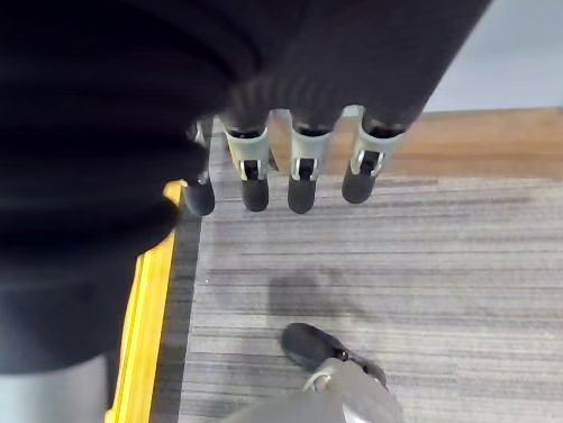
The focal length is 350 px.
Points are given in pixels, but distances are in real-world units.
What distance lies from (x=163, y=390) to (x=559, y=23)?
73.4 cm

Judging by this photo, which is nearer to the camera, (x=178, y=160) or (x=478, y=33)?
(x=178, y=160)

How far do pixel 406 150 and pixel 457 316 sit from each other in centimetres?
28.5

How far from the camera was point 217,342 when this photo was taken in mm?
618

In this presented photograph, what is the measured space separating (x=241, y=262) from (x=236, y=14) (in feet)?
2.048

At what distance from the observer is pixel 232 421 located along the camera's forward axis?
129mm

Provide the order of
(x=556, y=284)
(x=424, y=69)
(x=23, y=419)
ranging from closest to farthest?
(x=23, y=419) < (x=424, y=69) < (x=556, y=284)

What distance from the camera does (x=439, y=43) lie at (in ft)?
0.258

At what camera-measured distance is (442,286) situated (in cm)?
60.6

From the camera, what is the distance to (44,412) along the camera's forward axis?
60 millimetres

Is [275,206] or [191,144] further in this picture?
[275,206]

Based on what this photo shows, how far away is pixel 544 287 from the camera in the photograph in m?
0.582

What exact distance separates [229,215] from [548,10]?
1.716 feet

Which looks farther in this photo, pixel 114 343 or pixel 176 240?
pixel 176 240

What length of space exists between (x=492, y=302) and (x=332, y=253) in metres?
0.267

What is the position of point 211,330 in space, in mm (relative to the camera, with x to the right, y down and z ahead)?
(-128, 218, 628)

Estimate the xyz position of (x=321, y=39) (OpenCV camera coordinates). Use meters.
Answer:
(0.008, -0.034, 0.075)

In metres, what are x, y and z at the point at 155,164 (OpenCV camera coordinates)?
(-0.023, -0.008, 0.065)

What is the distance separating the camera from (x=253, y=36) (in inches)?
2.52

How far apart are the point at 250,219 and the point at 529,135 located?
45.6 centimetres

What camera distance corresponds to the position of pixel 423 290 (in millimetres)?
608

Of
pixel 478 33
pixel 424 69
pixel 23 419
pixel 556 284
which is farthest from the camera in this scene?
pixel 556 284

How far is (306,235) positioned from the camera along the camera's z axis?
2.194 ft
